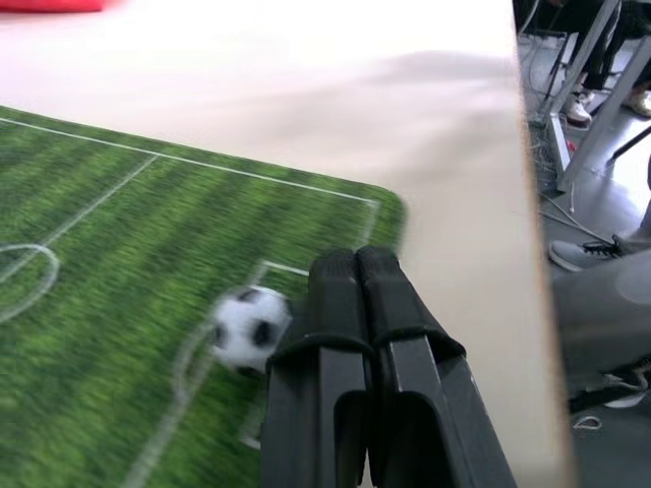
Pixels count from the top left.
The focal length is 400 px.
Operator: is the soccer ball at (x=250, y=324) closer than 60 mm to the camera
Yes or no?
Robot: no
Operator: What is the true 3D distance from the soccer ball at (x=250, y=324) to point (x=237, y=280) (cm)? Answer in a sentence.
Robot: A straight line from the soccer ball at (x=250, y=324) to point (x=237, y=280) would be 2.9 cm long.
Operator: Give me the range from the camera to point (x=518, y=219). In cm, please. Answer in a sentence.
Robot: Point (x=518, y=219) is at a depth of 16.0 cm.
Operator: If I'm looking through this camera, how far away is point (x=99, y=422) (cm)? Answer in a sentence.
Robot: The camera sees point (x=99, y=422) at a depth of 9.1 cm.
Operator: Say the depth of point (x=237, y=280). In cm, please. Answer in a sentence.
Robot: Along the camera's viewing axis, point (x=237, y=280) is 12.2 cm out.
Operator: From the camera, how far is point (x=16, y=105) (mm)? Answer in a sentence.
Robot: From where the picture was taken, point (x=16, y=105) is about 204 mm away.
